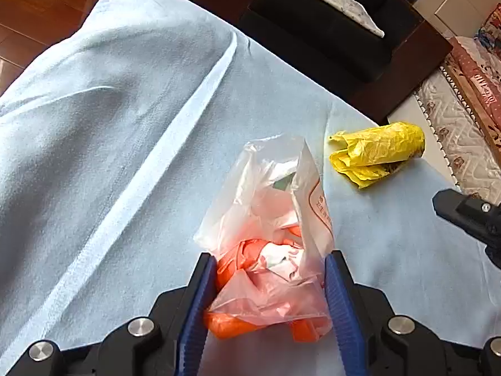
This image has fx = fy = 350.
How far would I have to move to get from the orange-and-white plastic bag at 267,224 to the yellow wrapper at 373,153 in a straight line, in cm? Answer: 14.1
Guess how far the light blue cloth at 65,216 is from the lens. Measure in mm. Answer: 108
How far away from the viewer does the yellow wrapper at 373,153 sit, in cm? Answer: 23.1
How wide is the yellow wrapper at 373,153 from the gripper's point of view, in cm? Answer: 3.7
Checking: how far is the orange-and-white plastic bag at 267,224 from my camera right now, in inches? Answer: 4.5
